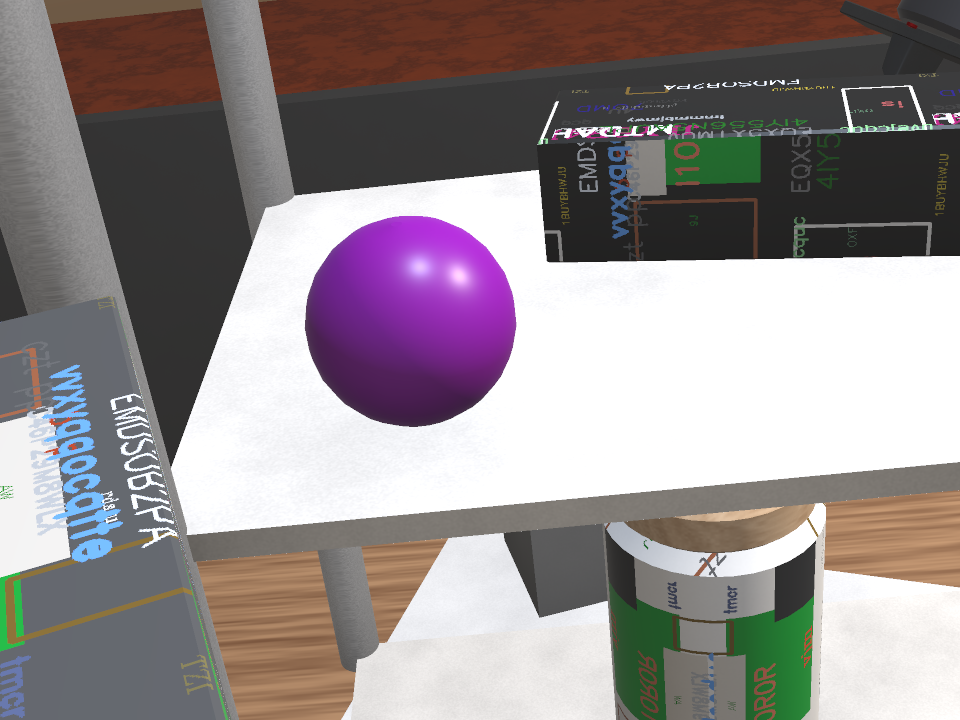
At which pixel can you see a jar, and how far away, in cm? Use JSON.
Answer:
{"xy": [717, 614], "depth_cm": 36.8}

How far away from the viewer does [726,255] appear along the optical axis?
0.339m

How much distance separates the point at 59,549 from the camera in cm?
14.2

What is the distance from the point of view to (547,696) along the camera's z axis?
0.479 m

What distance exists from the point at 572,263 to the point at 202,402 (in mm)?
111

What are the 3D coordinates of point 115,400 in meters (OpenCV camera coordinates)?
(-0.050, 0.006, 0.171)

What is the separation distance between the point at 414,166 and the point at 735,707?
44.7cm

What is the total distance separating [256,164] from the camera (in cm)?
40.5

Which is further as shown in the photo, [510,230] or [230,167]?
[230,167]

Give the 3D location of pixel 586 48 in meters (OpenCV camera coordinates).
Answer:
(0.311, -0.910, 3.617)

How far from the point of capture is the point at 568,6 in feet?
13.395

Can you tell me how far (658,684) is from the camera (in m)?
0.392

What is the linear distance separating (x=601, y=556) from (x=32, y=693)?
1.350 ft

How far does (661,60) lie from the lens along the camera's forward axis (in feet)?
2.396

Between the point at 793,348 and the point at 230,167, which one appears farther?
the point at 230,167

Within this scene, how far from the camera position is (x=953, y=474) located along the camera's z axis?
249 mm

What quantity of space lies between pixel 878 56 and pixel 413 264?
1.790 ft

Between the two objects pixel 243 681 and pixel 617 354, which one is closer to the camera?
pixel 617 354
